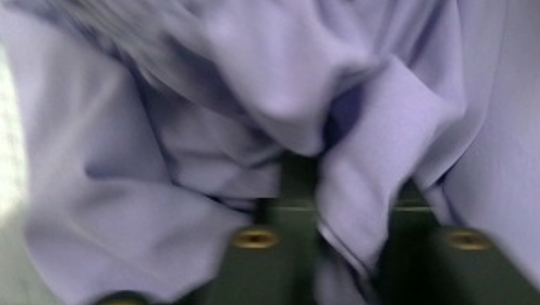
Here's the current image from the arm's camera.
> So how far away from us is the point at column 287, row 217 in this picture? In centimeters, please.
~8.0cm
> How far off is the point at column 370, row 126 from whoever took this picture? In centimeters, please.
~8.9cm
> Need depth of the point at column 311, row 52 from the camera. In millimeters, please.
~92mm
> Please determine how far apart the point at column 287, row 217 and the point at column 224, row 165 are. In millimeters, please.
~29mm
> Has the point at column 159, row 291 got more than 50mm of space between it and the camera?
yes
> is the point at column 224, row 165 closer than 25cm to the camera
yes
